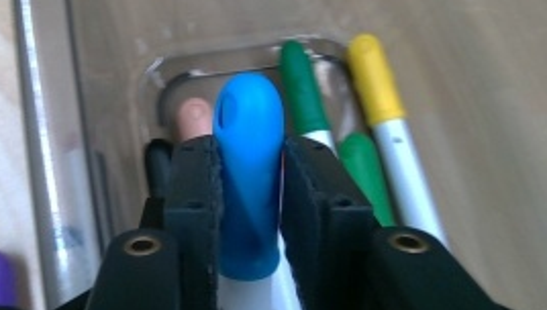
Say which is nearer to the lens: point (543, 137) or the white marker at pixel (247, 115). the white marker at pixel (247, 115)
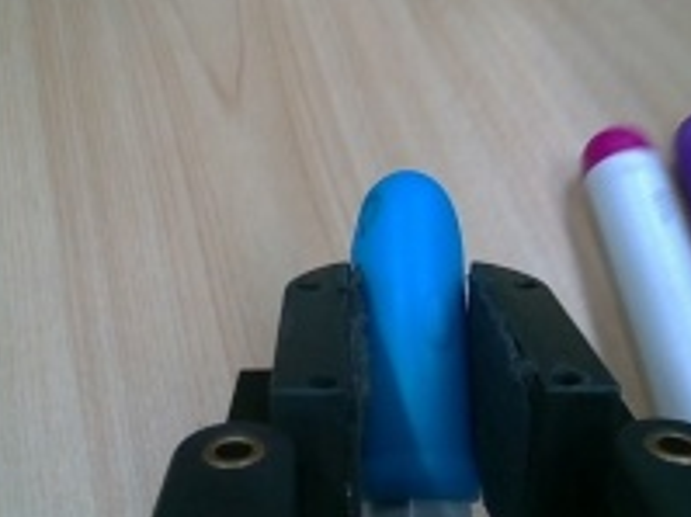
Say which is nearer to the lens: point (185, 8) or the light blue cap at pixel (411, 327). the light blue cap at pixel (411, 327)
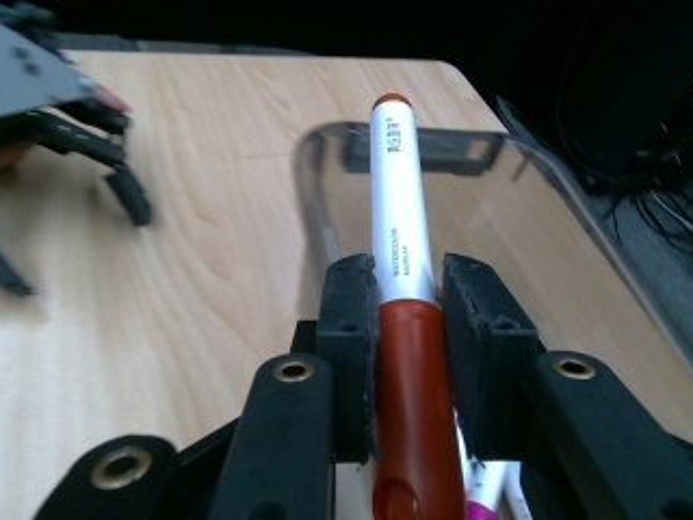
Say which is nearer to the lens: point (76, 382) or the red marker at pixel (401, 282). the red marker at pixel (401, 282)
